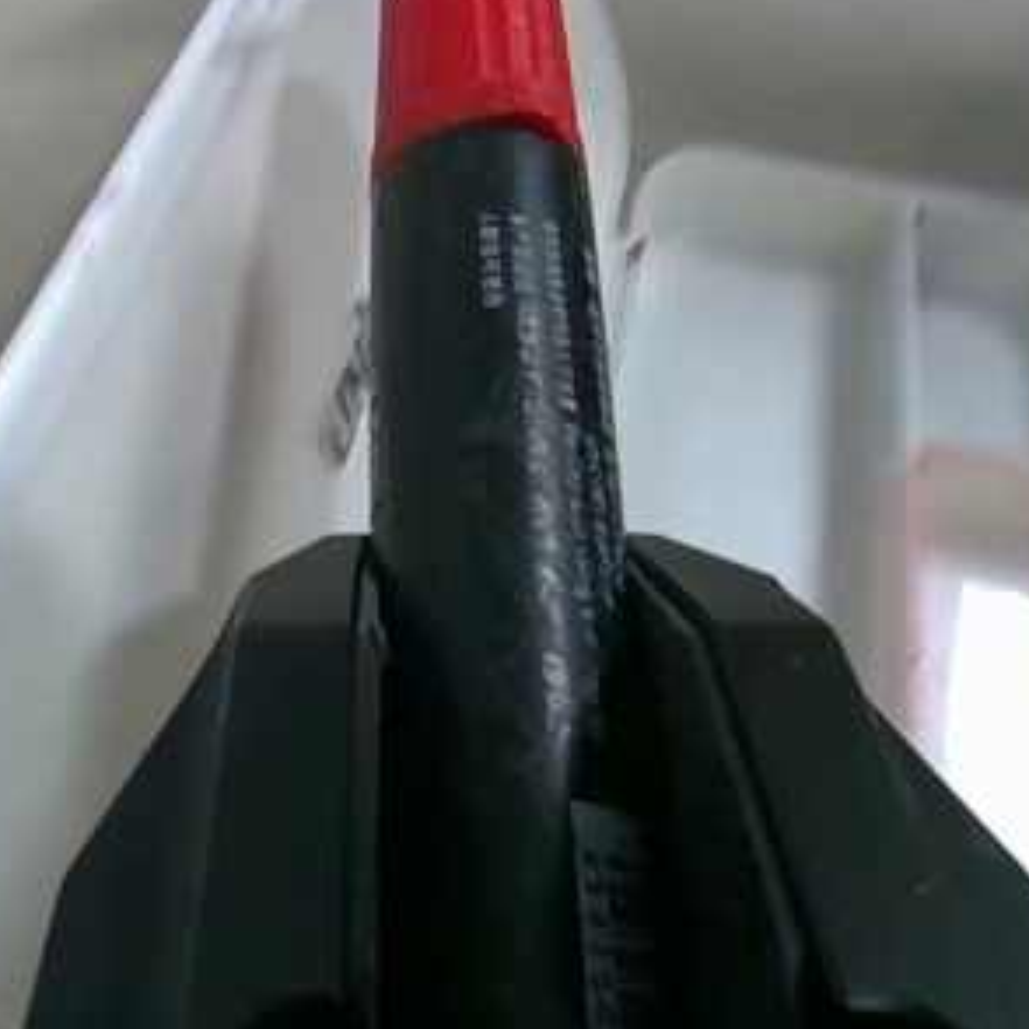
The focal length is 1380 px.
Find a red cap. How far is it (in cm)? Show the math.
Position in the image: (474, 15)
Edge pixels: (380, 49), (565, 30)
Apparent size = √((565 − 380)² + (49 − 30)²) = 186 px
Physical size ≈ 1.6 cm
Depth = focal length × physical size / apparent size = 1380 × 1.6 / 186 = 11.9 cm
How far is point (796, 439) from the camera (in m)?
0.238
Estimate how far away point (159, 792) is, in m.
0.068
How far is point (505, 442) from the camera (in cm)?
9.3
